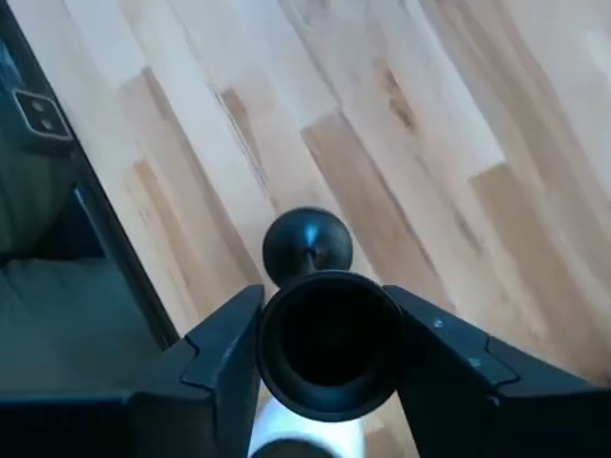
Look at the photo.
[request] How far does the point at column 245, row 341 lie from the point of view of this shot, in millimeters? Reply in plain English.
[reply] The point at column 245, row 341 has a depth from the camera of 77 mm.
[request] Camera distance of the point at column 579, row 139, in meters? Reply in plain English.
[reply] The range from the camera to the point at column 579, row 139 is 0.326 m.
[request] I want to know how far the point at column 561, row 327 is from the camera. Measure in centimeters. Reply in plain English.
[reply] The point at column 561, row 327 sits 33.4 cm from the camera.
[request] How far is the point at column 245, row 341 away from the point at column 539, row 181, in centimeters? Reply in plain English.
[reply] The point at column 245, row 341 and the point at column 539, row 181 are 32.8 cm apart.
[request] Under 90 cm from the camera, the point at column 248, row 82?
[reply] yes
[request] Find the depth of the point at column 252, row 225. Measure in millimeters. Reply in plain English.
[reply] The z-distance from the camera to the point at column 252, row 225 is 366 mm.
